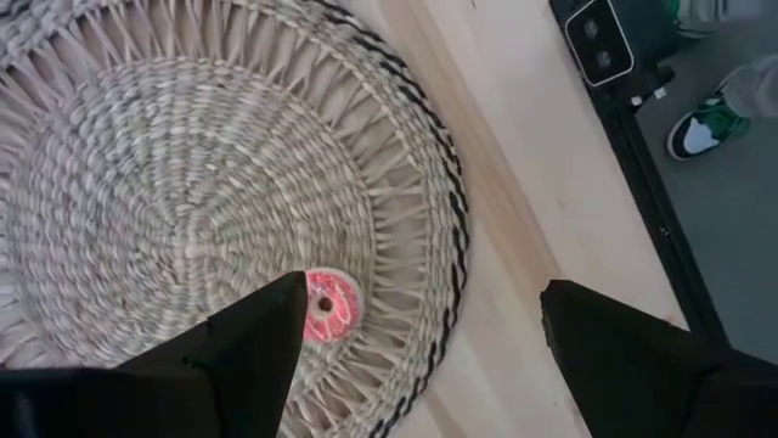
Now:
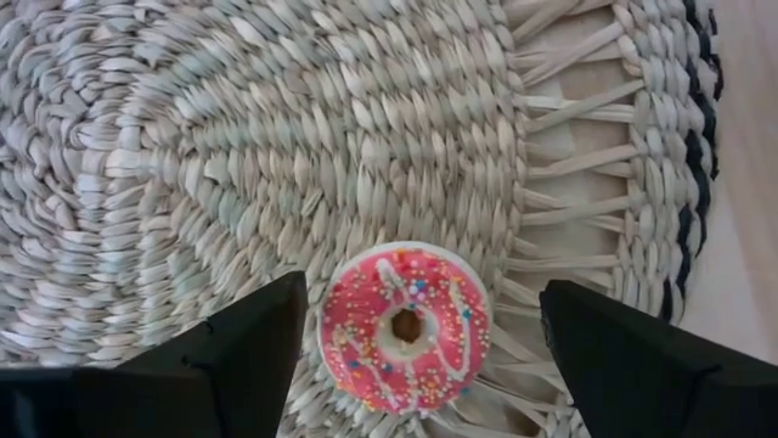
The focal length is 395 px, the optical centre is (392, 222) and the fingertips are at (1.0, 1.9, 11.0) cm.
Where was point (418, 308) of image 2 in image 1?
[327, 296]
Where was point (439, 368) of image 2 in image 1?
[338, 320]
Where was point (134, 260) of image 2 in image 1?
[204, 294]
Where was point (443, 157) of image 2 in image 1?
[334, 225]
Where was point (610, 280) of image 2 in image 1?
[425, 268]
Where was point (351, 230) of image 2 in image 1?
[299, 264]
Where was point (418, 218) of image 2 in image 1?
[328, 254]
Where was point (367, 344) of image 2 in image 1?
[307, 314]
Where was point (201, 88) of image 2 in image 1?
[220, 211]
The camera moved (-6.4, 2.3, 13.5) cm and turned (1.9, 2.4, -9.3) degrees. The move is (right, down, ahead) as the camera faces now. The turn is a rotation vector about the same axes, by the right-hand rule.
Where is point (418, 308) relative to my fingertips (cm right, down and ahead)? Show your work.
Match in image 1: (327, 296)
Lens distortion: small
With the camera's turn undone = (327, 296) rotated by (-1.9, -2.4, 9.3) degrees = (297, 297)
Disparity in x = 297 - 418 = -121 px
Pixels from centre = 297 - 392 = -95 px
Depth = (focal length * move right - pixels from centre * move ahead) / disparity = (395 * (-6.4) - (-95) * 13.5) / (-121) = (-2528 - (-1282.5)) / (-121) = -1245.5 / (-121) = 10.3 cm
Right of the camera = (x - centre x) * depth / focal length = (418 - 392) * 10.3 / 395 = 0.7 cm
Down from the camera = (y - centre y) * depth / focal length = (308 - 222) * 10.3 / 395 = 2.2 cm
From the fingertips = (right, down, depth) - fingertips = (0.7, 2.2, 10.3) - (1.0, 1.9, 11.0) = (-0.3, 0.3, -0.7) cm
Would closing now pinch that exact spot? yes
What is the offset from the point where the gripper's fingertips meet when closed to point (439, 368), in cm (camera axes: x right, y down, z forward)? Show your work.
Match in image 1: (338, 320)
Lens distortion: small
With the camera's turn undone = (338, 320) rotated by (-1.9, -2.4, 9.3) degrees = (304, 323)
Disparity in x = 304 - 439 = -135 px
Pixels from centre = 304 - 392 = -88 px
Depth = (focal length * move right - pixels from centre * move ahead) / disparity = (395 * (-6.4) - (-88) * 13.5) / (-135) = (-2528 - (-1188)) / (-135) = -1340 / (-135) = 9.9 cm
Right of the camera = (x - centre x) * depth / focal length = (439 - 392) * 9.9 / 395 = 1.2 cm
Down from the camera = (y - centre y) * depth / focal length = (368 - 222) * 9.9 / 395 = 3.7 cm
From the fingertips = (right, down, depth) - fingertips = (1.2, 3.7, 9.9) - (1.0, 1.9, 11.0) = (0.2, 1.8, -1.1) cm
Would closing now pinch that exact spot? maybe
